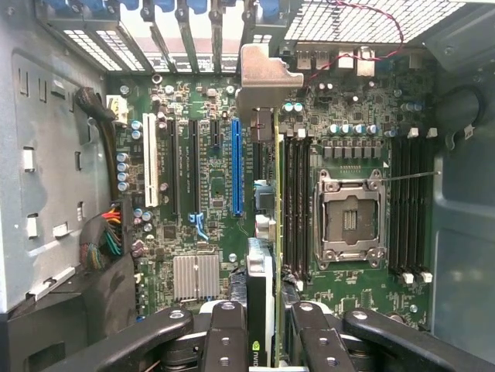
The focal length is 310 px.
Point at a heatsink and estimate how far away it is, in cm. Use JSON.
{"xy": [196, 277], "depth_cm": 30.1}
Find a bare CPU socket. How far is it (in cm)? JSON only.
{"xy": [349, 218], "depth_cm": 31.2}
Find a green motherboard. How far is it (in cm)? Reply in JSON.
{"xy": [209, 194], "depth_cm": 30.1}
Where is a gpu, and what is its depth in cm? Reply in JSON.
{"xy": [261, 286], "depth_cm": 12.7}
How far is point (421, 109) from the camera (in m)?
0.311
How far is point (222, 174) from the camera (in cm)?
30.0
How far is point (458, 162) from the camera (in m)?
0.290
